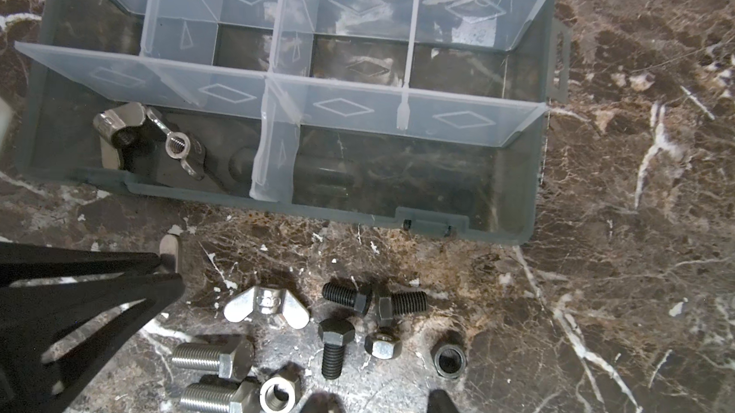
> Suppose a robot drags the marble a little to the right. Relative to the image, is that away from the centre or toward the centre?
away from the centre
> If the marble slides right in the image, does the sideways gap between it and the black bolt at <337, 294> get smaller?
no
